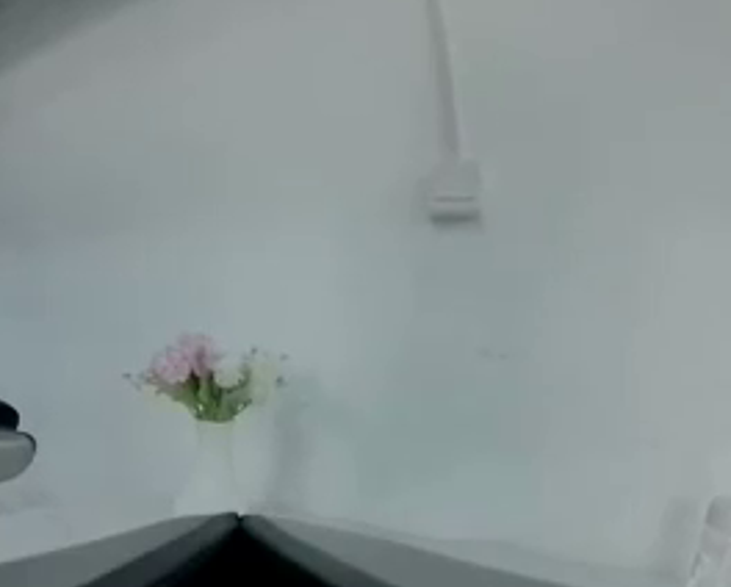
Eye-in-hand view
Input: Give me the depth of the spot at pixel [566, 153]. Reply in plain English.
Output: Relative to the camera, the spot at pixel [566, 153] sits at a depth of 72.9 centimetres.
